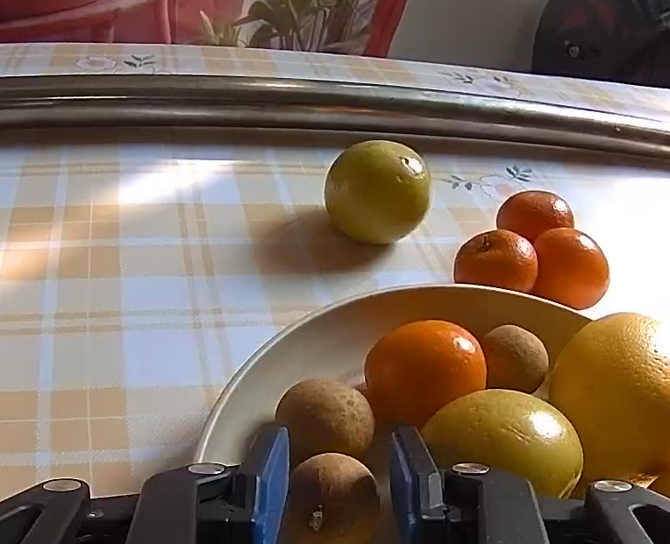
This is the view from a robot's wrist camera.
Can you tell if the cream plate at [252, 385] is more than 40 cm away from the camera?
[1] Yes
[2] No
[2] No
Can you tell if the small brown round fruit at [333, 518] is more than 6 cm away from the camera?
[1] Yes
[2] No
[1] Yes
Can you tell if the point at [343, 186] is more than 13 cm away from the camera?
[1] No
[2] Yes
[2] Yes
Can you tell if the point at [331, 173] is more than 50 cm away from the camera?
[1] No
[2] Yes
[1] No
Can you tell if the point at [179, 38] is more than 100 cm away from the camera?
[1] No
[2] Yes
[1] No
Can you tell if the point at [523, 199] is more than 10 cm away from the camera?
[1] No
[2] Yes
[2] Yes
